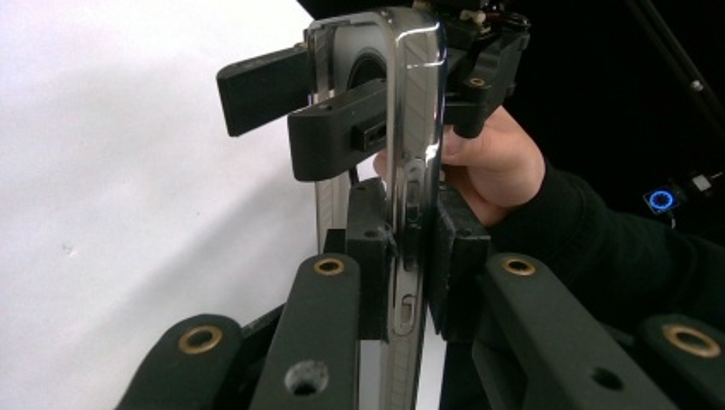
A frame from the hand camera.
(1) Figure out whether pixel x=406, y=322 or pixel x=84, y=166 is nearer the camera.
Solution: Should be pixel x=406, y=322.
(2) closer one? pixel x=180, y=105 / pixel x=165, y=328
Solution: It's pixel x=165, y=328.
(3) Not the pixel distance, the real one: how far is pixel x=406, y=322 from pixel x=84, y=166 in centimetres?
Solution: Roughly 19.2 cm.
(4) Farther one, pixel x=334, y=279 or pixel x=74, y=260?
Solution: My answer is pixel x=74, y=260.
(5) How far apart are pixel x=235, y=212 and pixel x=165, y=328 in real space, point to point in centimetres?
Solution: Best guess: 8.4 cm.
